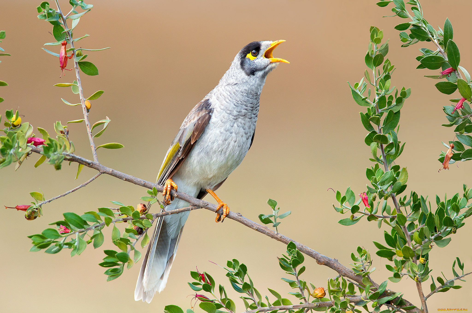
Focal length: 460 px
**Quick check: how far is the noisy miner bird at <206, 155> from the point at <192, 155>?**
14 millimeters

**Please tell me the depth of the noisy miner bird at <206, 155> as seen from the camera.**
392 millimeters

**Depth check: which is nearer the camera, the point at <231, 120> or the point at <389, 156>?**
the point at <389, 156>

**How far into the scene is the point at <192, 155>, counting from the camera?**
398 millimeters

**Check whether the distance from the camera to the point at <390, 98> is below 580 millimeters.**
yes

